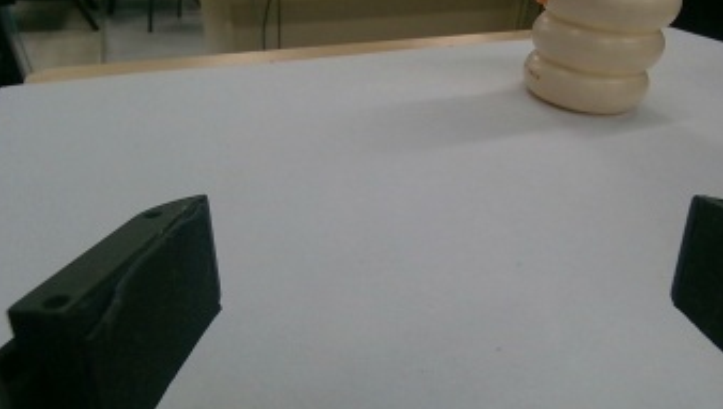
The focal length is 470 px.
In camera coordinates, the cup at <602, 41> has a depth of thirty-three centimetres.
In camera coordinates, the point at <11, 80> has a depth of one hundred twenty-nine centimetres.
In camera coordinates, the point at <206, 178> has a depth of twenty-seven centimetres.
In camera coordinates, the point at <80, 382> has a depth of six centimetres.
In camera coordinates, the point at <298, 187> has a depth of twenty-six centimetres.
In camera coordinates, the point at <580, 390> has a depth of sixteen centimetres.
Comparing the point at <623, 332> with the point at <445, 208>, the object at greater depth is the point at <445, 208>.
